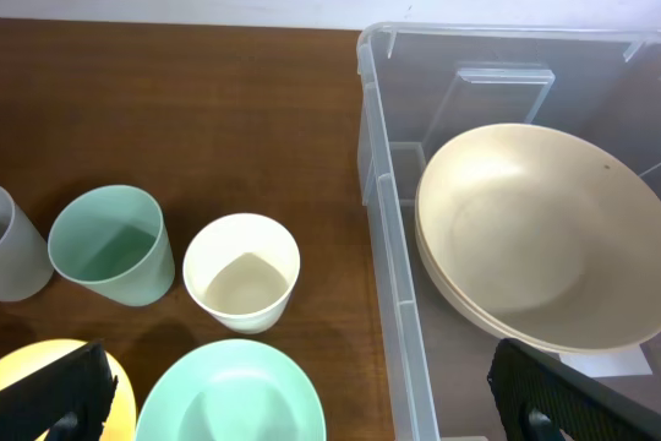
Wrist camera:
[request] Farther from the gripper's fingertips: the container at pixel 600,85 or the yellow bowl at pixel 28,359?
[reply] container
[request] To come in line with the gripper, should the mint green bowl at pixel 235,393 be moved right or left in this photo?
[reply] right
[request] Which vertical direction, in this photo, should the gripper move to close the distance between itself and the mint green bowl at pixel 235,393?
[reply] down
[request] Can you tell me which way the gripper should slide sideways to avoid the cup?
[reply] right
